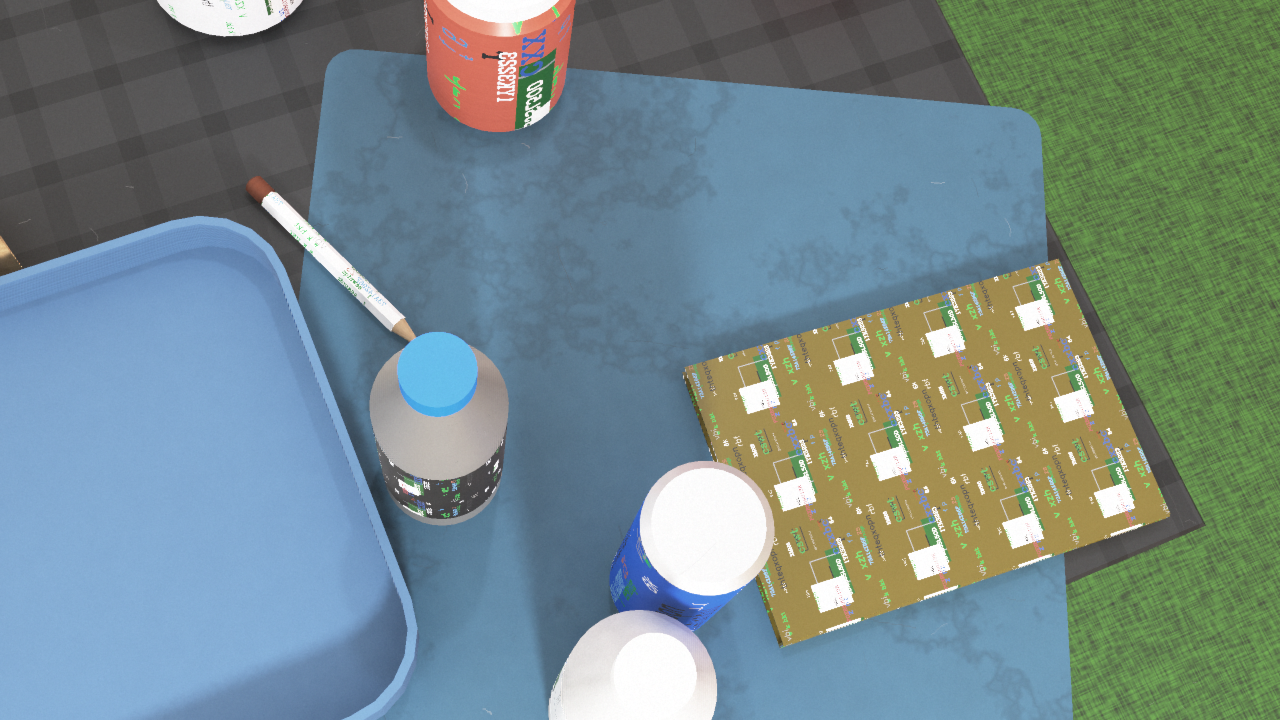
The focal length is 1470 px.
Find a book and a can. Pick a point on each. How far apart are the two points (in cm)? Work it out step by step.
Book: at (926, 447), depth ≈ 72.1 cm
Can: at (693, 543), depth ≈ 56.6 cm
Gap in the image plane ≈ 12.3 cm
Depth gap = 72.1 − 56.6 = 15.5 cm
Distance = √(gap in the image plane² + depth gap²) = √(12.3² + 15.5²) = 19.8 cm
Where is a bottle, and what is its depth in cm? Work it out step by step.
Pixel: (636, 672)
Edge pixels: (564, 665), (712, 665)
Apparent size = 712 − 564 = 148 px
Real size ≈ 5.7 cm
Distance from the camera = focal length × real size ÷ apparent size = 1470 × 5.7 ÷ 148 = 56.6 cm
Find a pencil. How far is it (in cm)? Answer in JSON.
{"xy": [329, 257], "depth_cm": 71.7}
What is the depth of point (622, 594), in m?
0.653
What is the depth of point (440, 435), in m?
0.576
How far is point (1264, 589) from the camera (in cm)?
151.1
